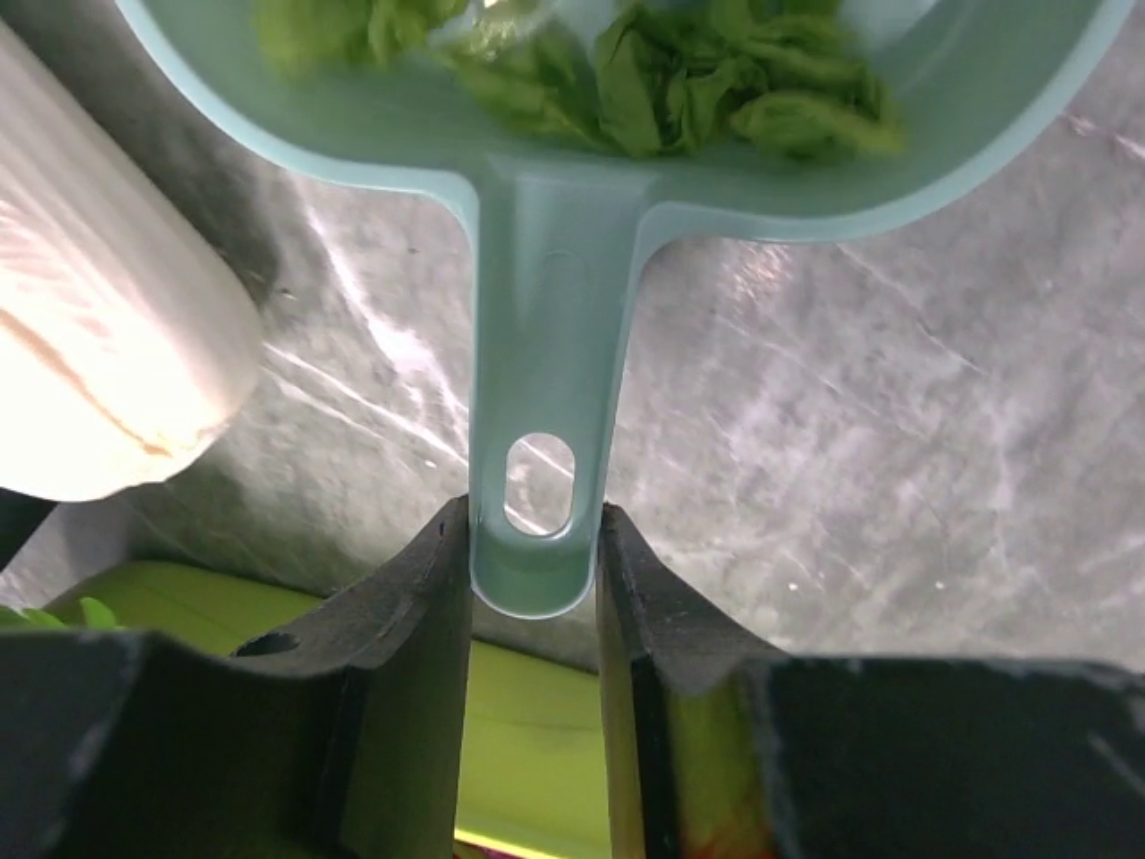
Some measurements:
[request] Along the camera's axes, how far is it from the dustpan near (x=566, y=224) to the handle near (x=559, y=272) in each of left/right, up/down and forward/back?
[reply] Left 1 millimetre, then down 7 millimetres, then forward 3 millimetres.
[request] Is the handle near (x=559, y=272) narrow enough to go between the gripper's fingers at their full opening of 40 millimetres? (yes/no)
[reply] Yes.
